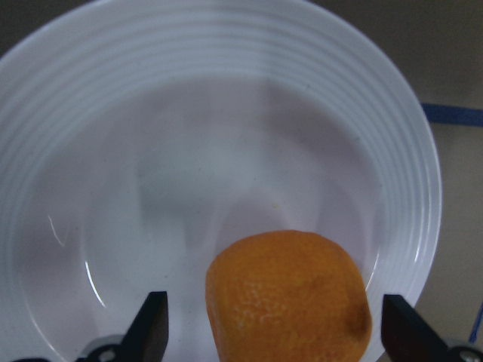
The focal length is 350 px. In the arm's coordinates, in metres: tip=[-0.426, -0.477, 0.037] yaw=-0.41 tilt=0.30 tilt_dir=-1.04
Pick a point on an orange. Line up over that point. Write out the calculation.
Orange: pixel (287, 299)
Going straight down, the gripper lands at: (270, 307)
Error right in the image ≈ -0.001 m
Error up in the image ≈ 0.020 m
Image right, in the arm's axes = (cos(yaw), sin(yaw)) = (cos(-0.41), sin(-0.41)) = (0.917, -0.399)
Image up, in the arm's axes = (-sin(yaw), cos(yaw)) = (0.399, 0.917)
Move = error right × image right + error up × image up = -0.001 × (0.917, -0.399) + 0.020 × (0.399, 0.917) = (0.007, 0.019) m
New position = tip + move = (-0.426, -0.477) + (0.007, 0.019) = (-0.419, -0.458) m
Distance to move = √(0.007² + 0.019²) = 0.02025 m
Lined up already (within 0.02 m)? 0.02025 ≥ 0.02, so no
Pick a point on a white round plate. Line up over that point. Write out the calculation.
White round plate: pixel (173, 130)
Going straight down, the gripper lands at: (270, 307)
Error right in the image ≈ -0.036 m
Error up in the image ≈ 0.081 m
Image right, in the arm's axes = (cos(yaw), sin(yaw)) = (cos(-0.41), sin(-0.41)) = (0.917, -0.399)
Image up, in the arm's axes = (-sin(yaw), cos(yaw)) = (0.399, 0.917)
Move = error right × image right + error up × image up = -0.036 × (0.917, -0.399) + 0.081 × (0.399, 0.917) = (-0.001, 0.089) m
New position = tip + move = (-0.426, -0.477) + (-0.001, 0.089) = (-0.427, -0.388) m
Distance to move = √((-0.001)² + 0.089²) = 0.089 m
Lined up already (within 0.02 m)? 0.089 ≥ 0.02, so no
